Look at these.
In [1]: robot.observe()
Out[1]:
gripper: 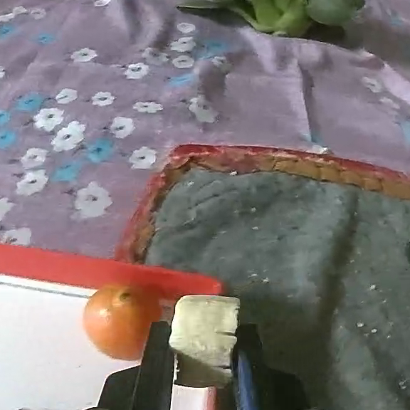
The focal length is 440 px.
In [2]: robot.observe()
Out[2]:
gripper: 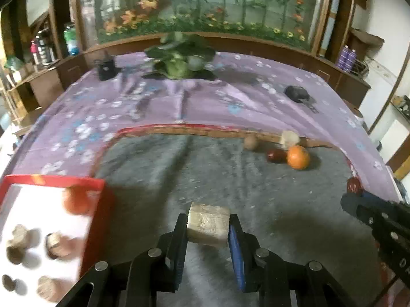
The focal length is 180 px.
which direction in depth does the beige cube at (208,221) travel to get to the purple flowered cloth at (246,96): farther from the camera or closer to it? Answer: farther
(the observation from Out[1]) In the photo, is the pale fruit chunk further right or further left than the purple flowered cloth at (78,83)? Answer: right
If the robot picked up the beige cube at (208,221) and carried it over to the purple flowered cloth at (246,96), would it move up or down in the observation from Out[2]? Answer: up
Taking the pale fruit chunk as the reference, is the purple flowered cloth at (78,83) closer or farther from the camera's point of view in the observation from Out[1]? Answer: farther
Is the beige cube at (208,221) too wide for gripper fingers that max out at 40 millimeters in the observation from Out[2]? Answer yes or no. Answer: no
